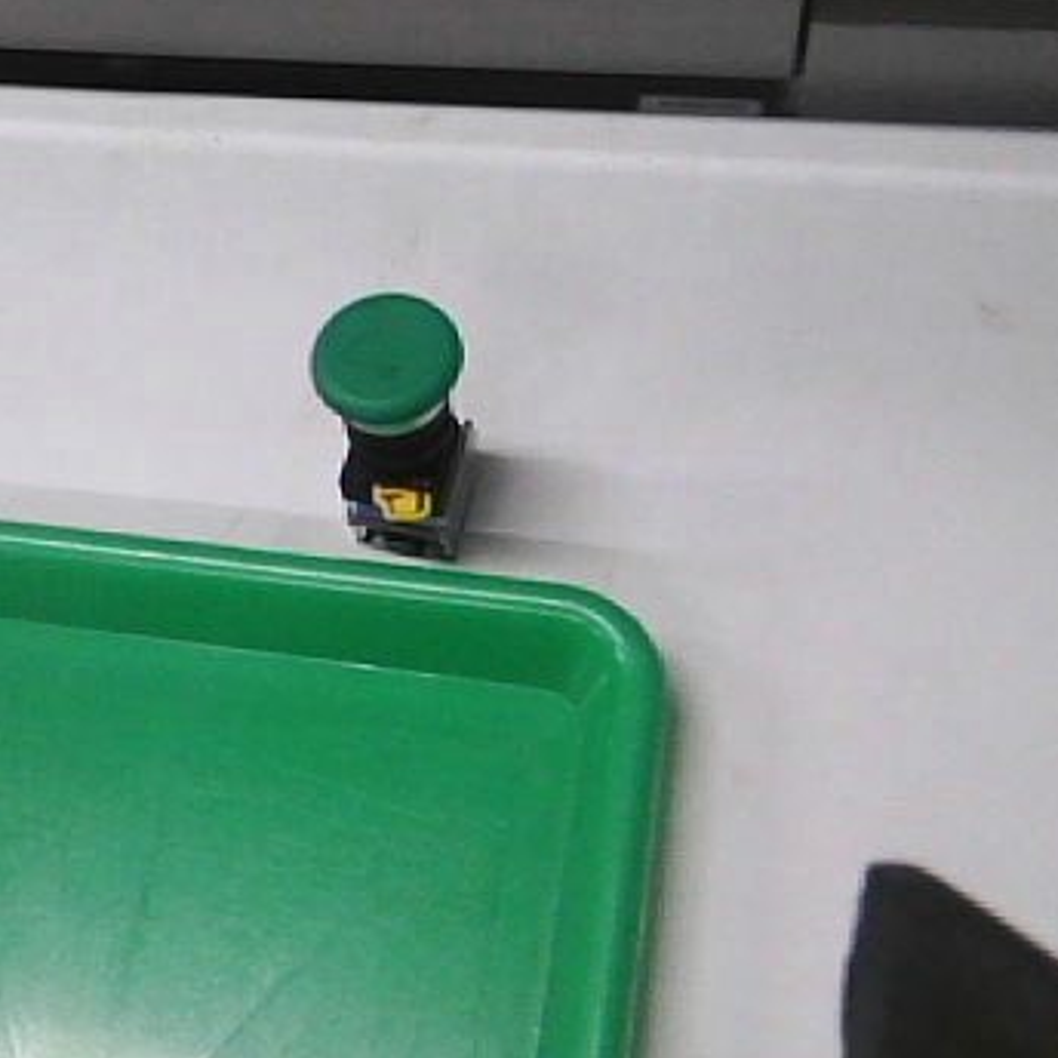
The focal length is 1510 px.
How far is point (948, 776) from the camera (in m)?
0.383
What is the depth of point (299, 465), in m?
0.452
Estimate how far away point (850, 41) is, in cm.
46.9
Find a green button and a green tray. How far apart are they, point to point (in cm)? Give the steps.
Green button: at (385, 352), depth ≈ 37.3 cm
Green tray: at (229, 865), depth ≈ 39.6 cm
Gap across the image ≈ 13.7 cm
Depth gap = 39.6 − 37.3 = 2.3 cm
Total distance = √(gap across the image² + depth gap²) = √(13.7² + 2.3²) = 13.9 cm
